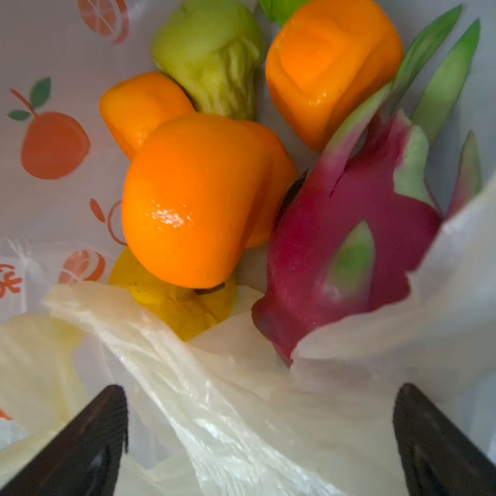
**Would moving the gripper left take it away from the orange at pixel (148, 99)? Answer in JSON.**
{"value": false}

**The dragon fruit at pixel (359, 224) is the destination. Which way should the orange at pixel (148, 99) be pushed: left or right? Answer in JSON.**
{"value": "right"}

**Please state whether the dragon fruit at pixel (359, 224) is down or up from the orange at pixel (148, 99) in the image frame. Answer in JSON.**
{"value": "down"}

**Suppose the orange at pixel (148, 99) doesn't move. Would the dragon fruit at pixel (359, 224) have to travel farther from the camera or closer to the camera to reach it? Answer in JSON.**
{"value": "farther"}

